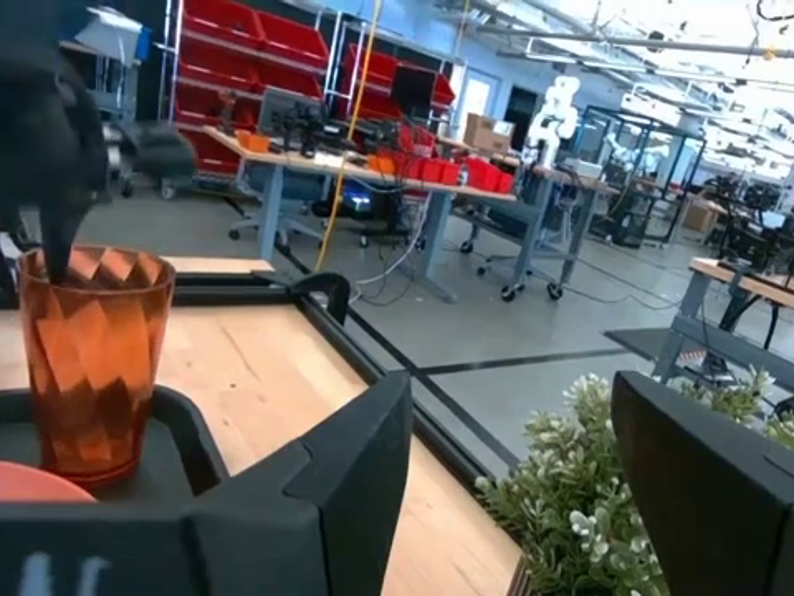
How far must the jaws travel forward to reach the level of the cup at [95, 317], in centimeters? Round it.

21 cm.

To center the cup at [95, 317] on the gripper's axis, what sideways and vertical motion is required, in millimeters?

Left 241 mm / down 72 mm.

